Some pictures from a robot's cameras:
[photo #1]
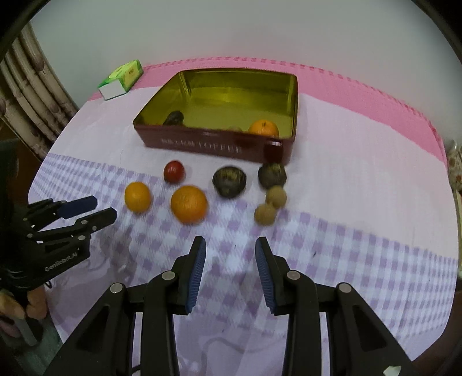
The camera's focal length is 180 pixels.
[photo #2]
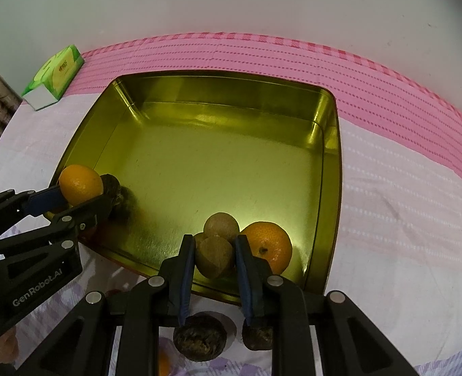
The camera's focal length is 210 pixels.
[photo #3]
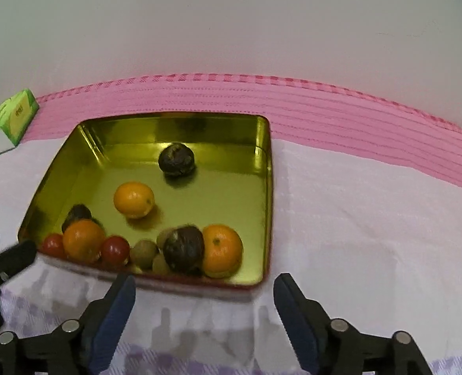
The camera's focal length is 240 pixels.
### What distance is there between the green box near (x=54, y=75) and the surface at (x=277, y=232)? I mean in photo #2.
Roughly 456mm

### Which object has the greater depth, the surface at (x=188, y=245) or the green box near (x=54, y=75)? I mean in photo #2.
The green box near (x=54, y=75)

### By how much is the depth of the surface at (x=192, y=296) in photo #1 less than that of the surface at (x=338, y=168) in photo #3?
196mm

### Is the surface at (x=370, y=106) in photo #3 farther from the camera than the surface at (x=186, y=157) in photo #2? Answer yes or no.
Yes

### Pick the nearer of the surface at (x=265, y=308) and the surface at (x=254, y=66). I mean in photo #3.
The surface at (x=265, y=308)

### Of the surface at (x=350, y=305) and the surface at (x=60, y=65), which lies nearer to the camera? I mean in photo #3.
The surface at (x=350, y=305)

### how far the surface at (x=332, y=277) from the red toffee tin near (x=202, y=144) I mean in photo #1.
Roughly 224mm

